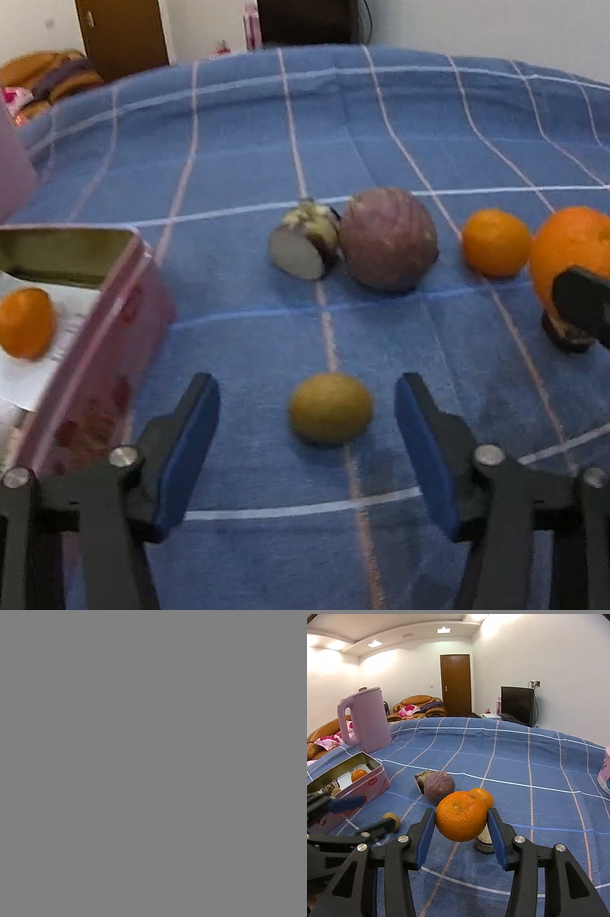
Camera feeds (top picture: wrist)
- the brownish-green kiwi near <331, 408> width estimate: 3.0 cm
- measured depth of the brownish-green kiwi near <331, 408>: 12.4 cm
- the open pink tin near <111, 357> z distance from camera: 13.5 cm
